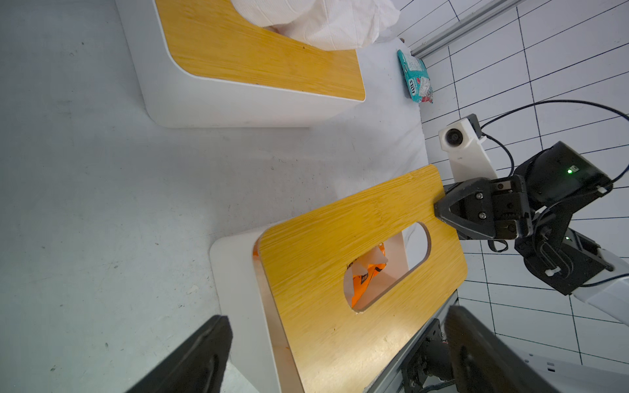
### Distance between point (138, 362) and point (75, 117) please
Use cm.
Close to 18 centimetres.

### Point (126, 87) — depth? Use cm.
I'd estimate 18 centimetres.

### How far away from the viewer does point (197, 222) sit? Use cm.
It's roughly 21 centimetres from the lens.

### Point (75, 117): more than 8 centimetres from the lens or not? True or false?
True

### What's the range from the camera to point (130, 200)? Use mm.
That's 176 millimetres.

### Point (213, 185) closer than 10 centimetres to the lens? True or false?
False

